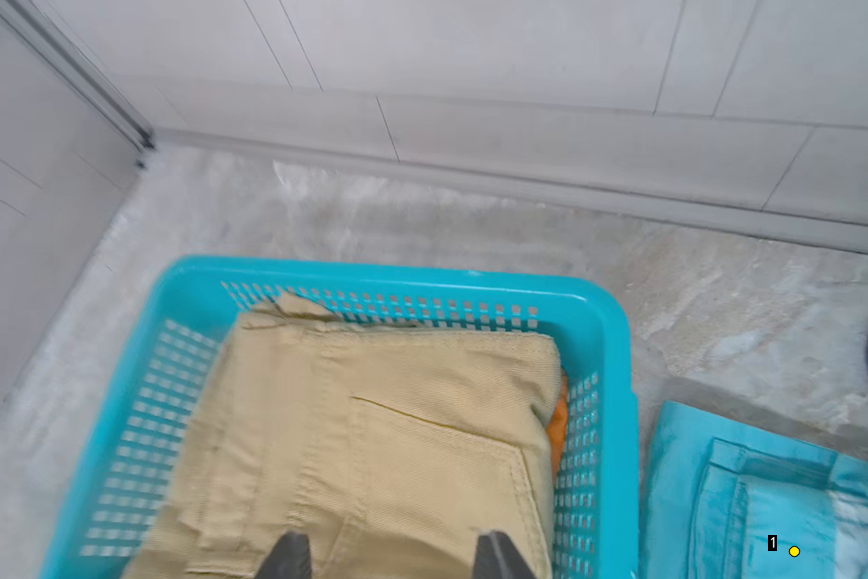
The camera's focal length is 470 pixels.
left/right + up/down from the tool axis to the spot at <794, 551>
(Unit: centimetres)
right by 21.6 / down by 15.4

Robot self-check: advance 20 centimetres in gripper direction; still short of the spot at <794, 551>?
no

